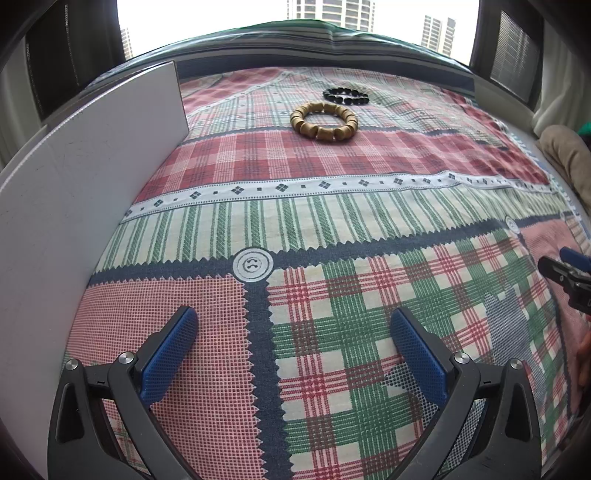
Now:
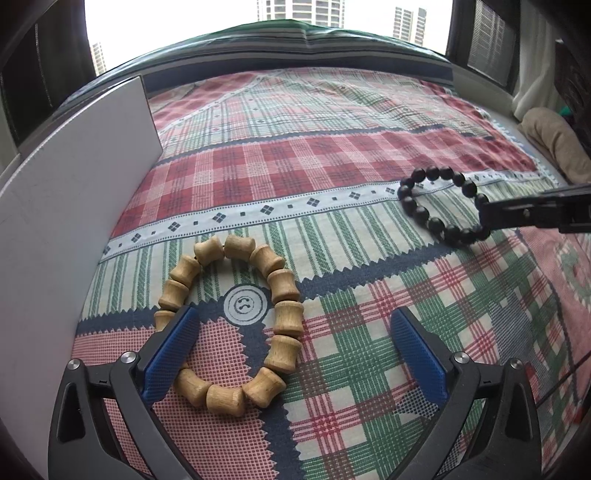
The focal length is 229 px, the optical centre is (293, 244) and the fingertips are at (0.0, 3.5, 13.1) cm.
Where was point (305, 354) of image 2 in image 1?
[302, 313]
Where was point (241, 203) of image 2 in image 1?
[258, 180]
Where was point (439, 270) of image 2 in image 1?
[437, 255]
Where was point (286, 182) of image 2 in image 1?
[301, 166]
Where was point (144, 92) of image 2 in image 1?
[176, 77]
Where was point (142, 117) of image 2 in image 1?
[173, 99]
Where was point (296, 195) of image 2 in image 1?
[309, 178]
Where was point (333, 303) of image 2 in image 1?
[334, 270]
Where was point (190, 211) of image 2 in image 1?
[211, 183]
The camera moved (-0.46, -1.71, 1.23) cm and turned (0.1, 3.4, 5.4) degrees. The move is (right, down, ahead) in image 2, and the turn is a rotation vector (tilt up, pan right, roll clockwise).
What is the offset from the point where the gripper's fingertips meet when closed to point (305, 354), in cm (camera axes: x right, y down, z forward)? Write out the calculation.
Same point in image 1: (302, 313)
Lens distortion: too large to triangulate
Depth by eye ≈ 10.0 cm
Right of the camera ≈ 0.6 cm
Down from the camera ≈ 5.2 cm
Offset = (right, down, depth) - fingertips = (0.6, 5.2, 10.0) - (0.0, 3.5, 13.1) = (0.6, 1.7, -3.1) cm
Between the fingers? maybe
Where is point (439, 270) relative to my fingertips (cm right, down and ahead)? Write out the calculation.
Same point in image 1: (437, 255)
Lens distortion: too large to triangulate
Depth by eye ≈ 12.3 cm
Right of the camera ≈ 9.3 cm
Down from the camera ≈ 1.6 cm
Offset = (right, down, depth) - fingertips = (9.3, 1.6, 12.3) - (0.0, 3.5, 13.1) = (9.3, -1.9, -0.8) cm
Between the fingers? no
